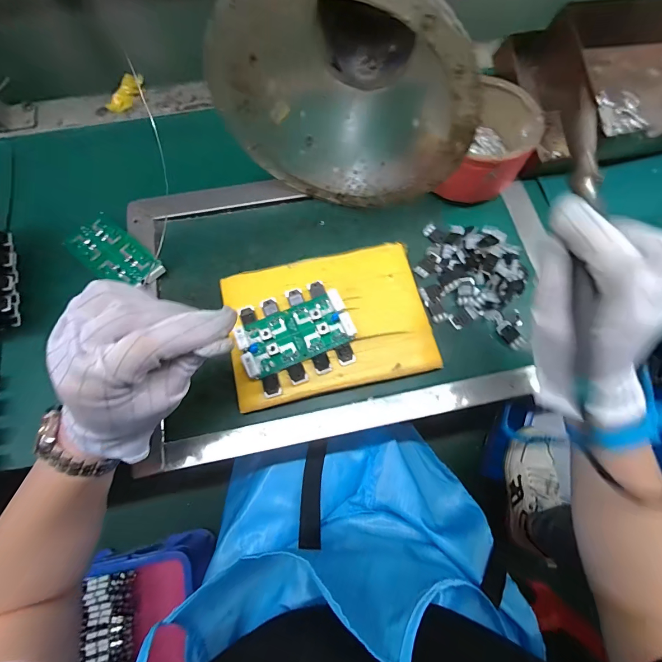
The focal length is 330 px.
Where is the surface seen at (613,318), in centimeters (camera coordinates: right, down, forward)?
(18.0, -0.8, 21.1)

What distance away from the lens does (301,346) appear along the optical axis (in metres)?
0.315

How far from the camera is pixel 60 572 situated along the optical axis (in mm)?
268

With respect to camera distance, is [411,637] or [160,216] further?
[160,216]

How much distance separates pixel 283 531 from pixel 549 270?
0.401 meters

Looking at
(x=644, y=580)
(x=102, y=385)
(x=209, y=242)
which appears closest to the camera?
(x=102, y=385)

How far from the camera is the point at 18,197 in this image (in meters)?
0.394

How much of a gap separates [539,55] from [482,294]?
30.2 cm

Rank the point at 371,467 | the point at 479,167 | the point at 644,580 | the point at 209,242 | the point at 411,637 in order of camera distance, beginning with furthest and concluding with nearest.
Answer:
the point at 371,467 → the point at 209,242 → the point at 479,167 → the point at 644,580 → the point at 411,637

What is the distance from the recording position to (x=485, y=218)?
1.242 ft

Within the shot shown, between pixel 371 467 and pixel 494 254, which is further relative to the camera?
pixel 371 467

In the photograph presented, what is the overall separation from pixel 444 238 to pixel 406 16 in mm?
213

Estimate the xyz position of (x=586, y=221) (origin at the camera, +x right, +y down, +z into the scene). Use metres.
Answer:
(0.156, -0.067, 0.202)

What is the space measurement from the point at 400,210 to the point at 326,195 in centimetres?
8.7

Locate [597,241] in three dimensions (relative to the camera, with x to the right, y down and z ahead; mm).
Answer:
(159, -53, 198)

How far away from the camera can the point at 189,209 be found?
0.387 meters

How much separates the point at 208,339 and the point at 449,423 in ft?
3.002

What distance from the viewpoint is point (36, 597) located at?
0.258 meters

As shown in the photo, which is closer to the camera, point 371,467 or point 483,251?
point 483,251

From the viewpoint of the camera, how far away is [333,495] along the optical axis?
434 millimetres

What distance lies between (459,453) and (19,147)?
1092 mm

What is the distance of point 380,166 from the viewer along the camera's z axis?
35.3cm
